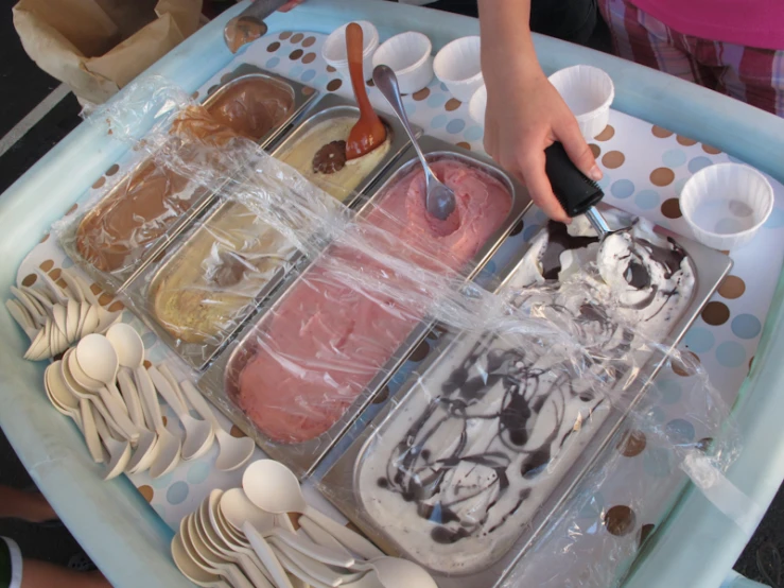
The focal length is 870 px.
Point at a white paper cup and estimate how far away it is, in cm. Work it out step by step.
Position in the image: (726, 204)
Edge pixels: (685, 219), (771, 188)
Span in the image = sqrt((771 - 685)**2 + (219 - 188)**2) = 91 px
Physical span ~ 7.0 cm
Distance from the camera = focal length * physical span / span in the image = 870 * 7.0 / 91 = 66.9 cm
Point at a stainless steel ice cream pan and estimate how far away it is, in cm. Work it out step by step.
Position in the image: (247, 338)
Edge pixels: (247, 433), (495, 166)
Span in the image = sqrt((495 - 247)**2 + (433 - 166)**2) = 364 px
Physical span ~ 30.5 cm
Distance from the camera = focal length * physical span / span in the image = 870 * 30.5 / 364 = 72.9 cm
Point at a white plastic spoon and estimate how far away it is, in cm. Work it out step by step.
Position in the image: (292, 500)
Edge pixels: (246, 469), (381, 556)
Span in the image = sqrt((381 - 246)**2 + (556 - 469)**2) = 161 px
Physical span ~ 12.2 cm
Distance from the camera = focal length * physical span / span in the image = 870 * 12.2 / 161 = 65.9 cm
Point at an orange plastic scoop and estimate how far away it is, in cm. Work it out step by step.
Position in the image: (367, 115)
Edge pixels: (352, 22), (366, 152)
Span in the image = sqrt((366 - 352)**2 + (152 - 22)**2) = 131 px
Physical span ~ 12.2 cm
Distance from the camera = focal length * physical span / span in the image = 870 * 12.2 / 131 = 81.0 cm
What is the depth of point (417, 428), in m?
0.665
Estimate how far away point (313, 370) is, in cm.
73.0
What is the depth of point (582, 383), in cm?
64.2
